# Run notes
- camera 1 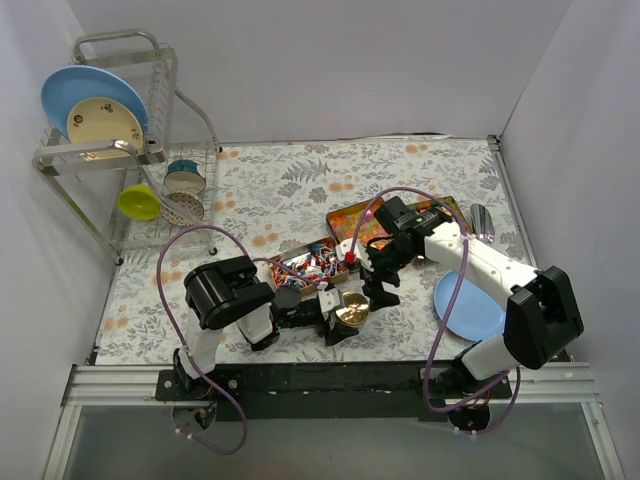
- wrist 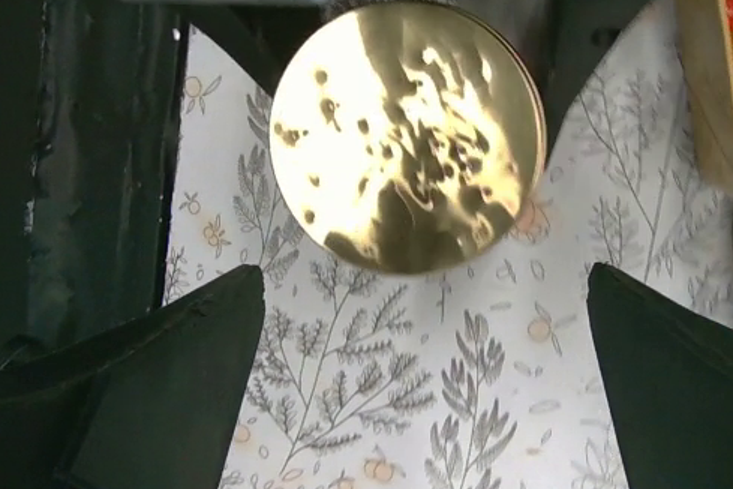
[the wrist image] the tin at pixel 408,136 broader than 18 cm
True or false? False.
